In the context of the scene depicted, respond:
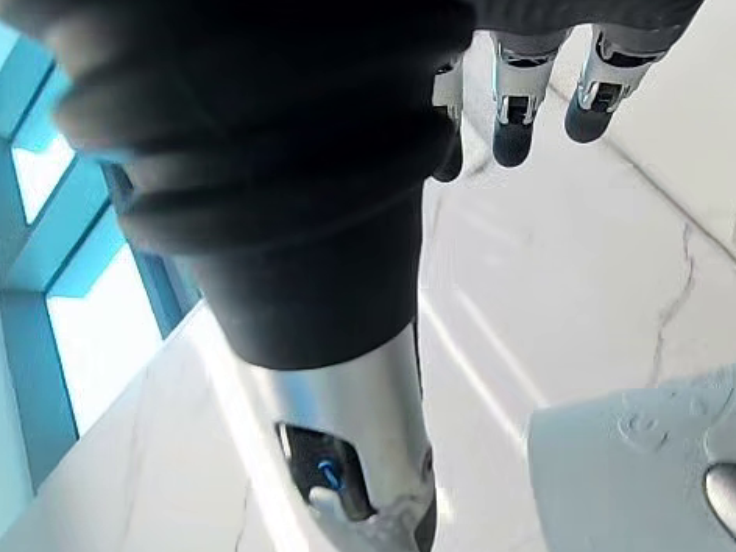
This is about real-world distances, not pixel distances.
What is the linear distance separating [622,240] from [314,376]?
0.562 metres

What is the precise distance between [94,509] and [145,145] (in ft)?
3.265

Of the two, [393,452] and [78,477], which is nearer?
[393,452]

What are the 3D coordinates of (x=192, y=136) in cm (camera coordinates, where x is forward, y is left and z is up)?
(4.6, 1.7, 1.3)

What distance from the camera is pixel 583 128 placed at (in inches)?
7.04

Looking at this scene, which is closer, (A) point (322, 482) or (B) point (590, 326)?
(A) point (322, 482)

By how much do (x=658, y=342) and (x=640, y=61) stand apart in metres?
0.470

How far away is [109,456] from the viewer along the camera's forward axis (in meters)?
0.832

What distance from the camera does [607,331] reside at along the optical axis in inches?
20.97

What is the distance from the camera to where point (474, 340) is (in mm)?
597

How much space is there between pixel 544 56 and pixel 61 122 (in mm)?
134

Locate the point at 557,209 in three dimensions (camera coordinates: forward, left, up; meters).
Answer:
(0.575, -0.236, 0.082)

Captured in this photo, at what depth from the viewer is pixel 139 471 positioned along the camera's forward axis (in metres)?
0.787

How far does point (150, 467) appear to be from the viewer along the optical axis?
77.4cm

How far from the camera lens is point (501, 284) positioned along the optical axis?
0.598 metres

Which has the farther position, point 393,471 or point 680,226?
point 680,226

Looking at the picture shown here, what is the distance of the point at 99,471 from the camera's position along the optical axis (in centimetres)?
84.1
